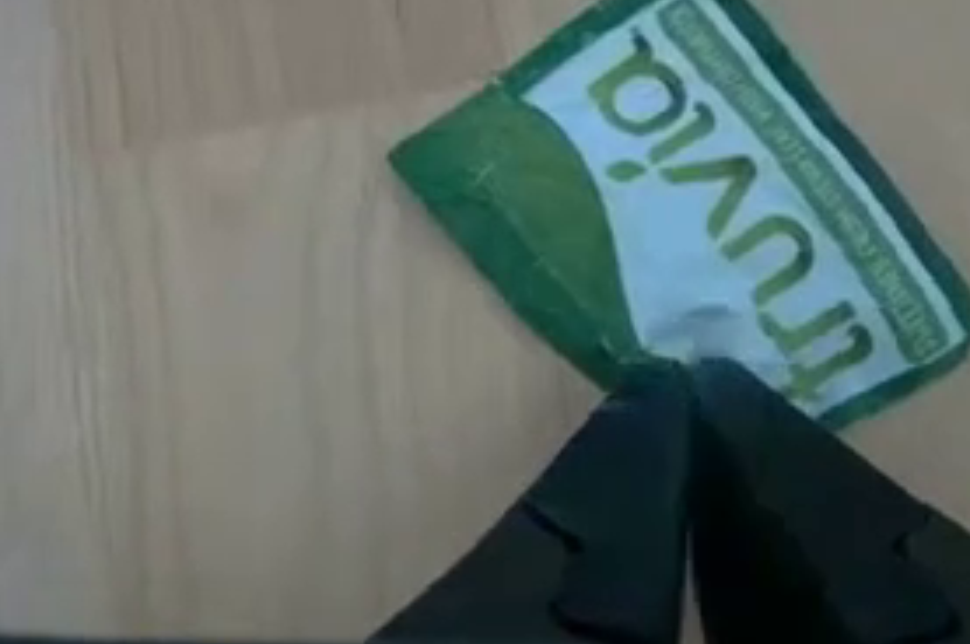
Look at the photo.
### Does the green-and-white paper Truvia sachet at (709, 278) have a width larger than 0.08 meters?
no

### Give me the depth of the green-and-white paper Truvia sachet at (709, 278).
10.2 centimeters

